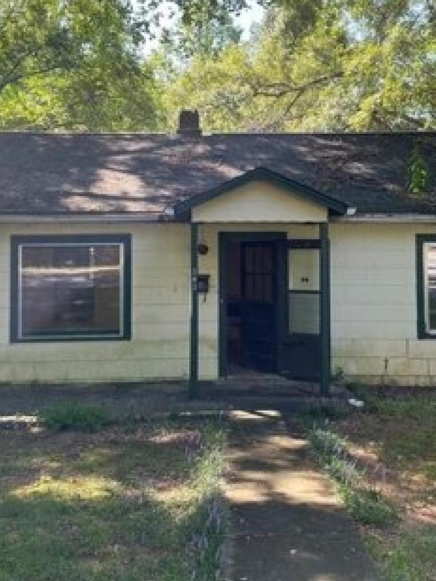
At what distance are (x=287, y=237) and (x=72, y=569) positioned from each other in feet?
20.1

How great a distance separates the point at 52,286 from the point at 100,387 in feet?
5.27

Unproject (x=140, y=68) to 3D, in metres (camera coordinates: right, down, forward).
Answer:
(-2.34, -6.66, 18.60)

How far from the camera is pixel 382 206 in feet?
30.0

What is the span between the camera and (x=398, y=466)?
622 cm

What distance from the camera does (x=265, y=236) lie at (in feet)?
31.1

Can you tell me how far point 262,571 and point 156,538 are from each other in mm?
872

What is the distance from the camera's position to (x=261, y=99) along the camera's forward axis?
21265 millimetres

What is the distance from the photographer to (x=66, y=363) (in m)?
9.34

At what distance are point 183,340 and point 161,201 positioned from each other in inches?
81.5

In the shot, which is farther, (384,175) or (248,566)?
(384,175)

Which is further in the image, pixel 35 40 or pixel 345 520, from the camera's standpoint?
pixel 35 40

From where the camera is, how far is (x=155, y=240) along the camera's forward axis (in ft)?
30.5

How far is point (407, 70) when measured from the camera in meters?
15.4

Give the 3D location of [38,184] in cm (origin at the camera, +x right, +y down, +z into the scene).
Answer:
(-276, -163, 974)

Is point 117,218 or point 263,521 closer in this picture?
point 263,521

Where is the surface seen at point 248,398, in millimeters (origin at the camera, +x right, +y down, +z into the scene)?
(405, 1407, 8517)

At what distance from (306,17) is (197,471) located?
40.1 feet

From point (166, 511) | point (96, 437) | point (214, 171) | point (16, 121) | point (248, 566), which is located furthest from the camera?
point (16, 121)

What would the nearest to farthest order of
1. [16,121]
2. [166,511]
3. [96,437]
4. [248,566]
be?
[248,566], [166,511], [96,437], [16,121]

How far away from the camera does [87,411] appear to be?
7.68 metres

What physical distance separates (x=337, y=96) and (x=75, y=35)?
7589 millimetres

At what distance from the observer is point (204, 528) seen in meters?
4.75
